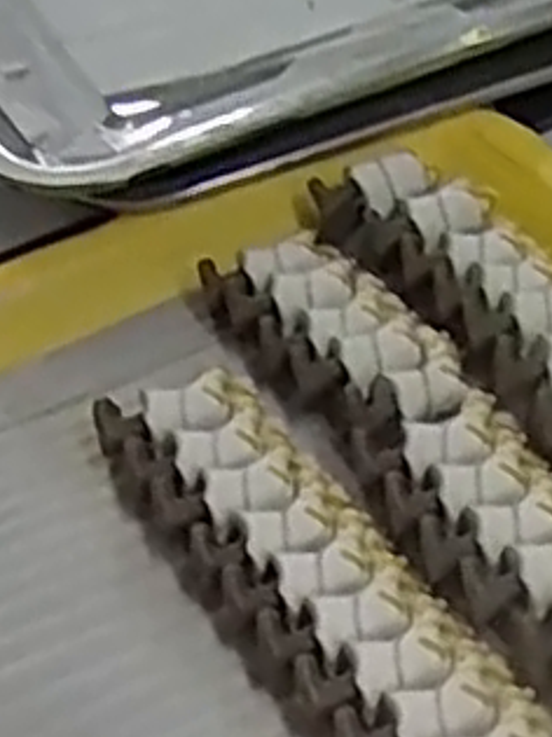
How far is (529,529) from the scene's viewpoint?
1.213 feet

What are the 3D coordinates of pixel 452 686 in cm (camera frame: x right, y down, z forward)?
(4.3, 7.7, 34.1)

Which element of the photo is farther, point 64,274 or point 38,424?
point 64,274

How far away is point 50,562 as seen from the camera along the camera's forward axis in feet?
1.33

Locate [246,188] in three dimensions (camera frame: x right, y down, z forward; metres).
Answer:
(-0.009, -0.060, 0.488)

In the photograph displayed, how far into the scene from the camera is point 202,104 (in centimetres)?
52.2

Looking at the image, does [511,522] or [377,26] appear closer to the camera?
[511,522]

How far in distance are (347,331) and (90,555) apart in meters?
0.10

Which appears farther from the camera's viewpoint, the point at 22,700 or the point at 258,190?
the point at 258,190

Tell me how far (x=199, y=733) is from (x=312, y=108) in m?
0.23

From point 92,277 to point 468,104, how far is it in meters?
0.14

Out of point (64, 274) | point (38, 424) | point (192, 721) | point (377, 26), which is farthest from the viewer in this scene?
point (377, 26)

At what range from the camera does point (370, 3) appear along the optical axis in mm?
565

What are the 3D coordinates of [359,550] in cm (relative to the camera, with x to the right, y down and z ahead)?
(2.2, 4.9, 37.9)

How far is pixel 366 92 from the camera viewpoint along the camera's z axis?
50.3cm

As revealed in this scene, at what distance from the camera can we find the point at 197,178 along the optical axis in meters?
0.49

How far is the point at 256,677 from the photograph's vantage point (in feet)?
1.22

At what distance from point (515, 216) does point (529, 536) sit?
0.14 meters

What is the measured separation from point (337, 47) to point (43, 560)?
0.753 feet

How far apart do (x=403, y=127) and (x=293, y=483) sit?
0.16 metres

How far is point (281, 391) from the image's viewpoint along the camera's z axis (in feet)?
1.44

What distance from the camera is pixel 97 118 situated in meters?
0.52

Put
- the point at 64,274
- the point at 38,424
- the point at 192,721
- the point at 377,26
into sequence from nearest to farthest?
the point at 192,721 → the point at 38,424 → the point at 64,274 → the point at 377,26
